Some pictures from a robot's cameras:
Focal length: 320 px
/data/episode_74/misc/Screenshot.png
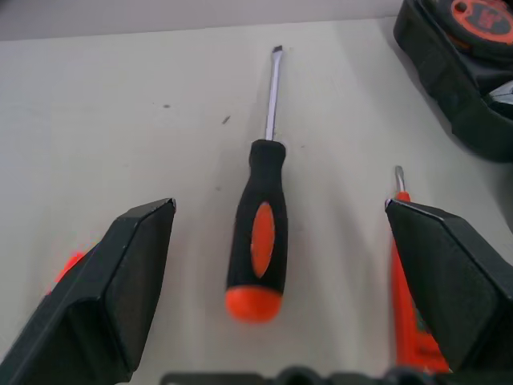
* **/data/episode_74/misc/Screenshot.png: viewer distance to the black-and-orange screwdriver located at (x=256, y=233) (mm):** 121
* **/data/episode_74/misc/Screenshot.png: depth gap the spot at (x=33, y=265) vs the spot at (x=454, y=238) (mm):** 54
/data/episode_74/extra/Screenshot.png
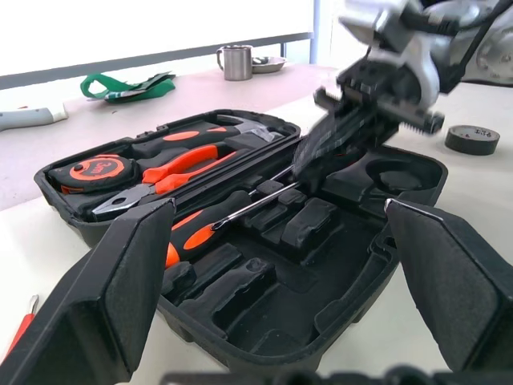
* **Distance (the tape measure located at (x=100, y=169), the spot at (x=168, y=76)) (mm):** 499
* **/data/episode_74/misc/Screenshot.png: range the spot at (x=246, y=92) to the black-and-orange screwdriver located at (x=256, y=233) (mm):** 97
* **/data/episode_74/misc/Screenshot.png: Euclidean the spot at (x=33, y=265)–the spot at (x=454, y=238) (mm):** 143
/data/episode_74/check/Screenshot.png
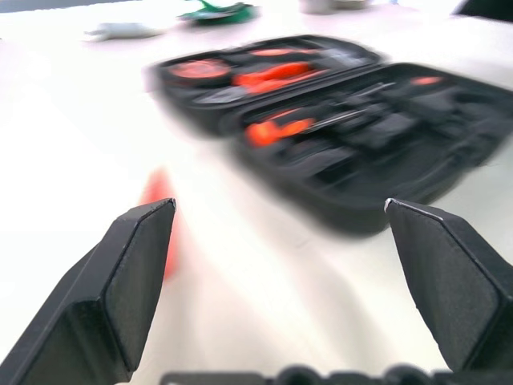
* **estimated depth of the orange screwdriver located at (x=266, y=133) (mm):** 221
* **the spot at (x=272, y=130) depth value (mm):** 225
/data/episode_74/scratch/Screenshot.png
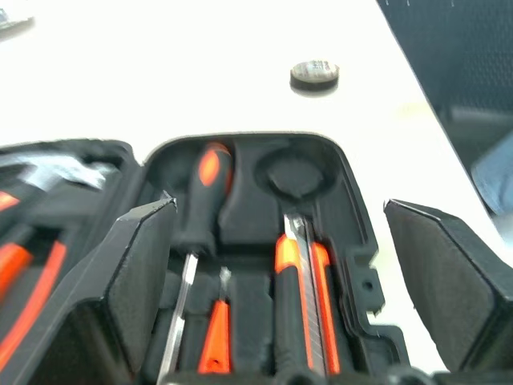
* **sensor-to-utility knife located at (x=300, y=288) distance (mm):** 150
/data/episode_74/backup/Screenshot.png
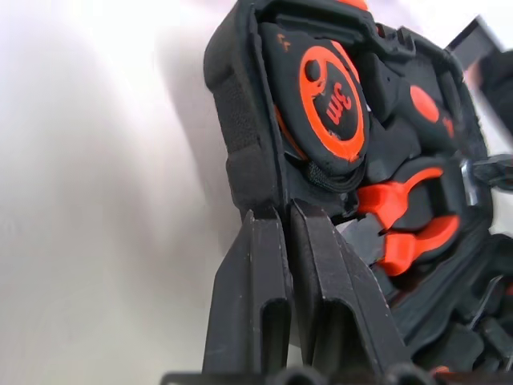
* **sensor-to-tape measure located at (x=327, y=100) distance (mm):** 117
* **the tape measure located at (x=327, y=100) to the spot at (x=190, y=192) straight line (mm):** 62
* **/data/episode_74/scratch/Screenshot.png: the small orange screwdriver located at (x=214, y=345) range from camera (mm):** 137
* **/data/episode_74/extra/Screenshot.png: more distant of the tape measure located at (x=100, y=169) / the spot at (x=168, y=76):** spot at (x=168, y=76)
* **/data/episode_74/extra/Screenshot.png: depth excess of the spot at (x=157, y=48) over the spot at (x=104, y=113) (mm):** 362
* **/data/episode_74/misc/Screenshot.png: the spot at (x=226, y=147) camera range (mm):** 164
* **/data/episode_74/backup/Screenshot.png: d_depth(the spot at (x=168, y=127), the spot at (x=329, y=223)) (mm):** 49
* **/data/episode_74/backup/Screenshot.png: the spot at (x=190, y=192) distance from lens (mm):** 121
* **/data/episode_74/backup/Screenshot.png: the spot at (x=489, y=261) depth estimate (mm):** 181
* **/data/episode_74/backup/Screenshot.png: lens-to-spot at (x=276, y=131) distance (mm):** 98
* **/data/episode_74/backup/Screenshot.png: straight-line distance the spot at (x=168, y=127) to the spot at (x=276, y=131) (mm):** 51
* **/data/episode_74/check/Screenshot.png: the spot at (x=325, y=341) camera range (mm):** 127
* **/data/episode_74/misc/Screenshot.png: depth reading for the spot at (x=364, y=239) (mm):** 142
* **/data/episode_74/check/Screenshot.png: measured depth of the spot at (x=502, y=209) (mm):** 188
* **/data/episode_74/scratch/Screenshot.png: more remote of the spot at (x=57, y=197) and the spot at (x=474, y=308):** spot at (x=57, y=197)
